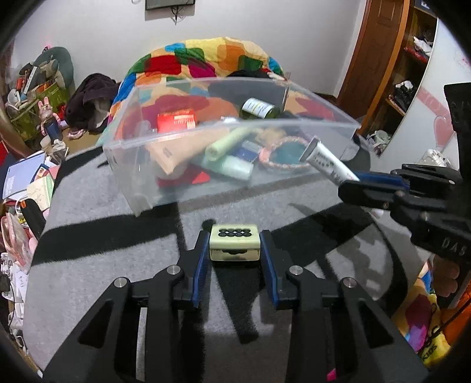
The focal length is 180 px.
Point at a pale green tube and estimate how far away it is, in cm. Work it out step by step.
Position in the image: (224, 144)
Edge pixels: (206, 157), (247, 127)
Apparent size = √((247 − 206)² + (157 − 127)²) = 51 px
True size ≈ 3.8 cm
Depth = focal length × true size / apparent size = 180 × 3.8 / 51 = 13.4 cm
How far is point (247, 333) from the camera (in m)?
0.091
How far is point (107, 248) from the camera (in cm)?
11.9
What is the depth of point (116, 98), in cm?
55.1
